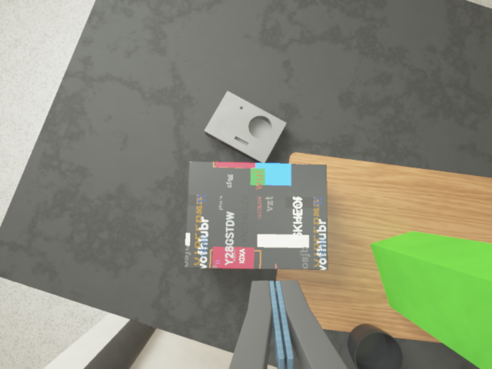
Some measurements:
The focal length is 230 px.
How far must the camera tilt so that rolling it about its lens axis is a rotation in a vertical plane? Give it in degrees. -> 85°
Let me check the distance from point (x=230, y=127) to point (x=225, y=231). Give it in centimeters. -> 14.4 cm
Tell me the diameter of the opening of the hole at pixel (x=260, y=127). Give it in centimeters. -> 3.3 cm
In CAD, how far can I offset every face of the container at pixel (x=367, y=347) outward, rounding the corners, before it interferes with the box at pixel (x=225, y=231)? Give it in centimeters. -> 11.0 cm
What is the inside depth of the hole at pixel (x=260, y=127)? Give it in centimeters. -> 1.4 cm
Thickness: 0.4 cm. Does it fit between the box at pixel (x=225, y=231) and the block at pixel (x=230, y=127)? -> yep
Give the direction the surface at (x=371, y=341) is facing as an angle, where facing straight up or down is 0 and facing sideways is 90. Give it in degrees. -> 0°
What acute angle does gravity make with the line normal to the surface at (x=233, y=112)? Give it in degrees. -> 0°
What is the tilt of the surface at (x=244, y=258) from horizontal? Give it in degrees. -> 0°
